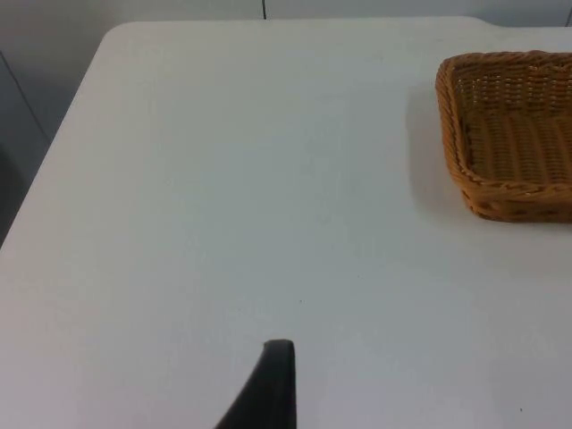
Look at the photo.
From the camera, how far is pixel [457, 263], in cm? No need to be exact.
48
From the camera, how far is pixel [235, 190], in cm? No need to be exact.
55
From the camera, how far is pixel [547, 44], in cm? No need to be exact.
70
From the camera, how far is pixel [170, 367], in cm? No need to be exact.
43
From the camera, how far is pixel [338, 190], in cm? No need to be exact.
55
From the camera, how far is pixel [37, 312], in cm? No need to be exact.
47
